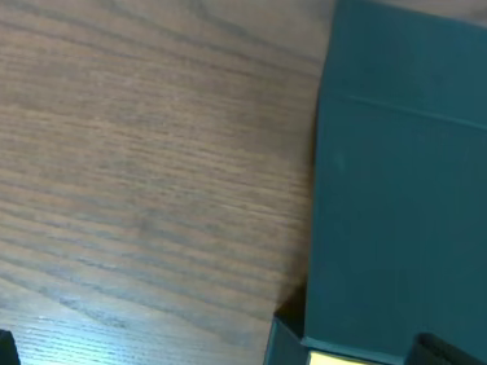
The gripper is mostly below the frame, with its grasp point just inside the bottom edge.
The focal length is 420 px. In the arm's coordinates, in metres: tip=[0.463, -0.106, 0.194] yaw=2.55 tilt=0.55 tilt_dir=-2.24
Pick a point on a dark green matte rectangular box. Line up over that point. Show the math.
Dark green matte rectangular box: at (465, 250)
Spot straight below the gripper: (191, 279)
Offset right in the image ~ 0.165 m
Offset up in the image ~ 0.023 m
Image right, in the arm's axes = (cos(yaw), sin(yaw)) = (cos(2.55), sin(2.55)) = (-0.830, 0.558)
Image up, in the arm's axes = (-sin(yaw), cos(yaw)) = (-0.558, -0.830)
Move = offset right * image right + offset up * image up = 0.165 * (-0.830, 0.558) + 0.023 * (-0.558, -0.830) = (-0.150, 0.073) m
Target = tip + move = (0.463, -0.106) + (-0.150, 0.073) = (0.313, -0.033) m
Length of the move = sqrt((-0.150)**2 + 0.073**2) = 0.167 m
Already lined up (within 0.02 m)? 0.167 >= 0.02, so no
